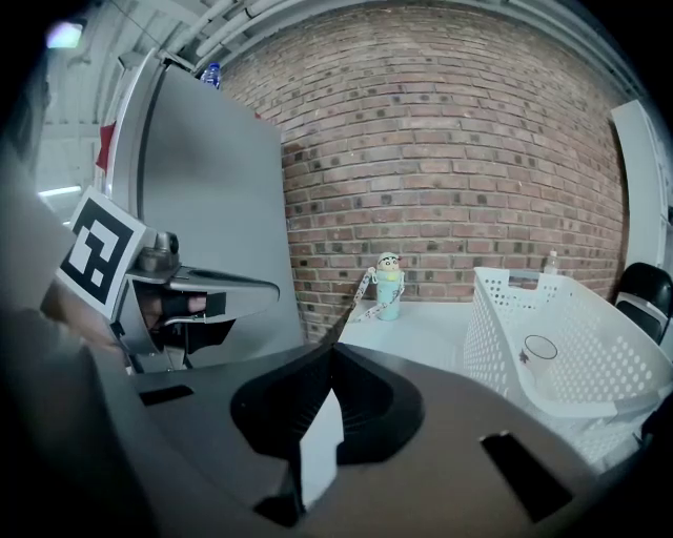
In terms of distance from the camera, does point (309, 296) exceed point (252, 328)? Answer: yes
In terms of distance from the camera, does point (324, 259) exceed point (425, 198)? Answer: yes
In terms of distance from the camera, does point (196, 315) exceed point (392, 306)? Answer: no
Find the distance between point (196, 315) and point (392, 306). Measure in centimeters. Leave out the unit. Answer: 48.6
Tell me the distance between point (425, 198) and point (324, 259). Measure in centimeters. Leave out the unit. Answer: 46.6
What's the distance from my viewpoint to point (461, 161)? Measure in centimeters. Leave out the unit. Answer: 42.0
Checking: how far is point (461, 161) from point (309, 296)? Measure in centimeters. Leave out the unit. Answer: 85.4
